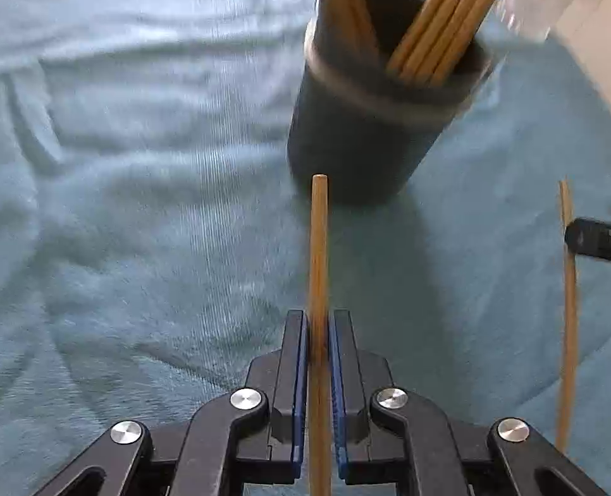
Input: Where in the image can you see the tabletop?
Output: (100, 179)
